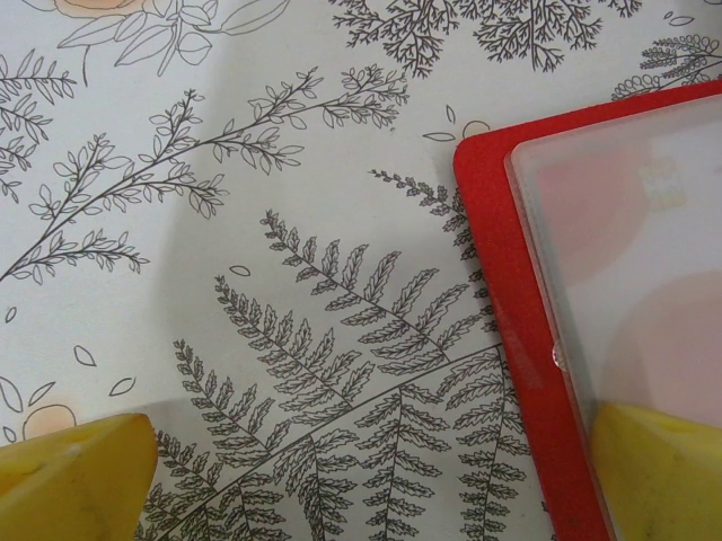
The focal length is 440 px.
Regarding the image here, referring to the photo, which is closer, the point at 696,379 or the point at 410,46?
the point at 696,379

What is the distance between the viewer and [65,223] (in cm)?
11.1

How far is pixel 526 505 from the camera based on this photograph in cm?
9.7

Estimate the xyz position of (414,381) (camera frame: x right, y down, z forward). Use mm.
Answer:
(11, 26, 102)

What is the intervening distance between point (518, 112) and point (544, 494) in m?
0.091

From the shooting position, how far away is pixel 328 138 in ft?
0.366

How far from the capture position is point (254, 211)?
10.9cm

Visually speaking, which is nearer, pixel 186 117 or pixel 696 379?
pixel 696 379

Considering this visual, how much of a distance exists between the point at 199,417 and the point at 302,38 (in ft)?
0.327

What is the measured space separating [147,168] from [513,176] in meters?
0.091

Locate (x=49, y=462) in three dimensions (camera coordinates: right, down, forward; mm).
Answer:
(-52, 31, 71)

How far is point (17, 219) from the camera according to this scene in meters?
0.112

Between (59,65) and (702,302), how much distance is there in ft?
0.559

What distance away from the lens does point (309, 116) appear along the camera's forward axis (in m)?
0.113

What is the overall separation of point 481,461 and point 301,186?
0.077 metres

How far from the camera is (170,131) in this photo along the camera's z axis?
0.114m

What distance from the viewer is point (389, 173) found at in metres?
0.110

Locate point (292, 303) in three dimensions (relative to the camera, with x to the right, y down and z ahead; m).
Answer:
(-0.017, 0.008, 0.105)

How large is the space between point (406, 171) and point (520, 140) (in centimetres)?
2.7

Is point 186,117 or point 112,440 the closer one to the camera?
point 112,440

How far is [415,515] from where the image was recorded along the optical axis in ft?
0.319
